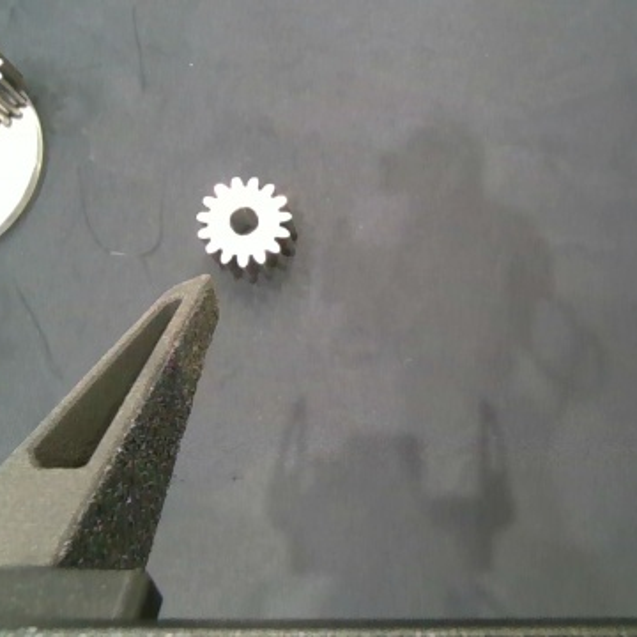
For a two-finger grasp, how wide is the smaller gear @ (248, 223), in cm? 5.0 cm
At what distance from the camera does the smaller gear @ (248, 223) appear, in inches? 12.8 in
